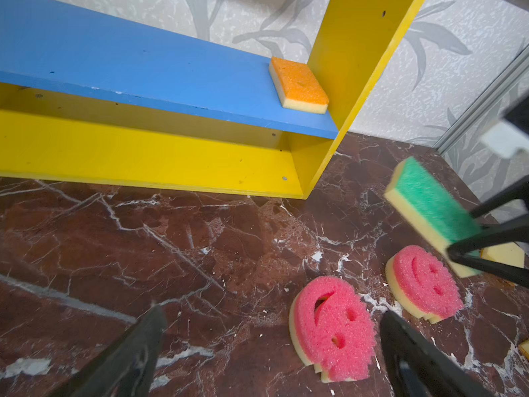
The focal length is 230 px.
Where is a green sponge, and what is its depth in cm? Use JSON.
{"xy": [416, 193], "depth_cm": 23.7}
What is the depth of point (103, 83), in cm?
24.5
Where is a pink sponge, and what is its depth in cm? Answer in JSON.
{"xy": [332, 330], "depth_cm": 25.8}
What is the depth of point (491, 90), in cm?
65.7
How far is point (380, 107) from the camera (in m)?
0.667
